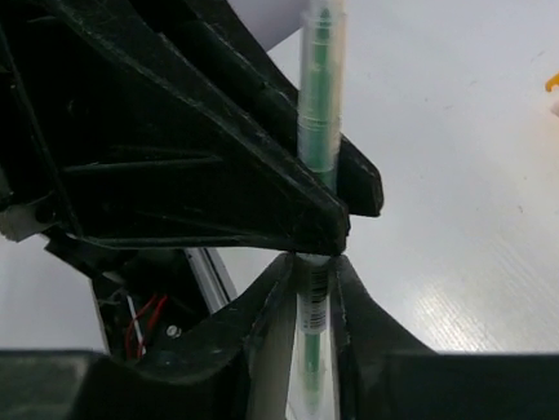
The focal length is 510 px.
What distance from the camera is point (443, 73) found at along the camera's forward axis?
51.8 cm

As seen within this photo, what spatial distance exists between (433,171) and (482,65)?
0.460 ft

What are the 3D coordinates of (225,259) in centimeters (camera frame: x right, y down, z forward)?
(-5.3, 4.8, 51.1)

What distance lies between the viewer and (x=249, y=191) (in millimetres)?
128

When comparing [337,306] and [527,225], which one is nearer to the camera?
[337,306]

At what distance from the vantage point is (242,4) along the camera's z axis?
695 mm

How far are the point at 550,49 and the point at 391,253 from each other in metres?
0.26

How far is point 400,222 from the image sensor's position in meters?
0.44

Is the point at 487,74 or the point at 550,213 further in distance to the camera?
the point at 487,74

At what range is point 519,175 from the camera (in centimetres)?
40.7

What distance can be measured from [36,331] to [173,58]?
0.54 m

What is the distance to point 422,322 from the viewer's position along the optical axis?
376mm

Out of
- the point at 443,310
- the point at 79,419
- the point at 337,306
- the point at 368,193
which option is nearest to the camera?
the point at 79,419

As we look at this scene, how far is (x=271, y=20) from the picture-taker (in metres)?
0.72

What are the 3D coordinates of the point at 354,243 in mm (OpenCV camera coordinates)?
(67, 30, 447)

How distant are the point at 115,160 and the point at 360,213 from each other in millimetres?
69

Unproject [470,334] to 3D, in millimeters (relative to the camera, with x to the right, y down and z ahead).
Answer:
(137, 89, 353)

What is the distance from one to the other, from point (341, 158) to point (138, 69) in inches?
2.11

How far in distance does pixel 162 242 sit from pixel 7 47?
0.201ft

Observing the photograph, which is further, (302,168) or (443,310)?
(443,310)

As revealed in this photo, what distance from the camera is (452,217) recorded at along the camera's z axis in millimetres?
415

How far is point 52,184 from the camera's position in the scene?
148mm

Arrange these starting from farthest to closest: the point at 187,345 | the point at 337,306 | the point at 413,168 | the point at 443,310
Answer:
the point at 413,168 → the point at 443,310 → the point at 337,306 → the point at 187,345
